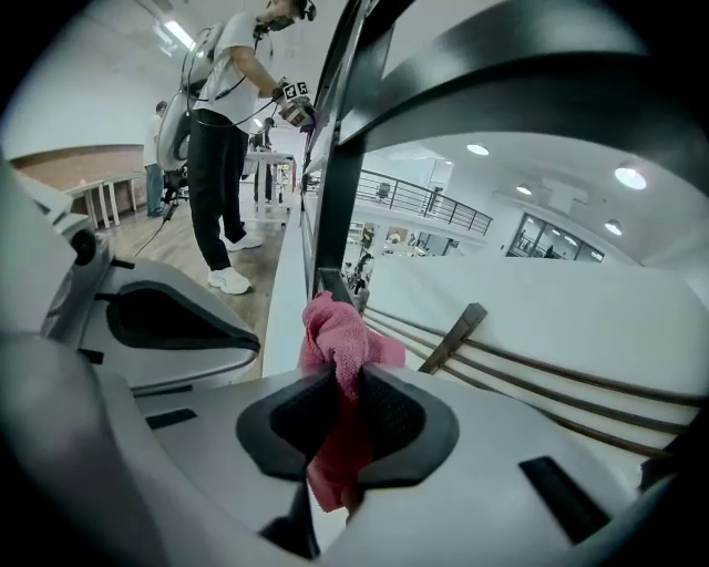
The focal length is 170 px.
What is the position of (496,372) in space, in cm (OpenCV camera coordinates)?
(127.2, 80.1, 109.3)

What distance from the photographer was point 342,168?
0.582 ft

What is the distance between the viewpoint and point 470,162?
4.347 meters

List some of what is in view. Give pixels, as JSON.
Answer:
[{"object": "pink cloth", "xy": [339, 331]}]

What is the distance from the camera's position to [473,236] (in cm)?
606.5

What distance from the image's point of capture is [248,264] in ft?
3.471

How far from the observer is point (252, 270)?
99.9cm

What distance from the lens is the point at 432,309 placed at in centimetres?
196.6

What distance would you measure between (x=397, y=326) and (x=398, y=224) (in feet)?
11.558

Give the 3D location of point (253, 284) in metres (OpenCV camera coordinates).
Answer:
(-0.564, 0.015, 0.887)

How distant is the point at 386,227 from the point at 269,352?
5119mm

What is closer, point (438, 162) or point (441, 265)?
point (441, 265)

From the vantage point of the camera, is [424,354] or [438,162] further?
[438,162]

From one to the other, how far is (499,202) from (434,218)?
3.616 meters

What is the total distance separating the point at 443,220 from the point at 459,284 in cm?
522.6

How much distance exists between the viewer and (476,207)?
562.7 cm

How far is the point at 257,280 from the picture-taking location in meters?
0.918

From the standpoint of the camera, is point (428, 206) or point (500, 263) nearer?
point (500, 263)
